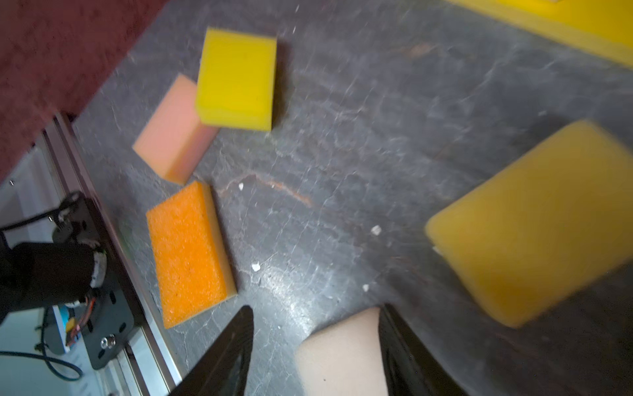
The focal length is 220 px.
gripper aperture needed for the orange sponge located at [196, 283]? Roughly is fine. Tell me briefly. Answer: Close to 7 centimetres.
The orange sponge located at [196, 283] — real length? Roughly is fine. Tell me briefly. Answer: Around 11 centimetres, longest side.
How far away from the viewer does the orange sponge located at [196, 283] sit? Roughly is fine. Answer in a sentence. Answer: It's 20 centimetres away.
